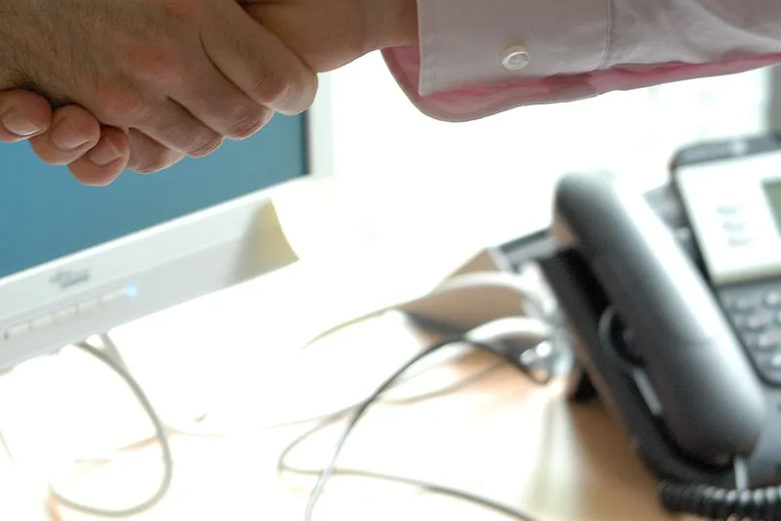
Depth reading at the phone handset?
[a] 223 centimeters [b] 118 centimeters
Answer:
b
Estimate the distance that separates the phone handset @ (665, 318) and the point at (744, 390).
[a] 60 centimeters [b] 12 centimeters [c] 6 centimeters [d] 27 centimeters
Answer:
c
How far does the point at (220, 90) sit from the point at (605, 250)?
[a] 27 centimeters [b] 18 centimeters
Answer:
a
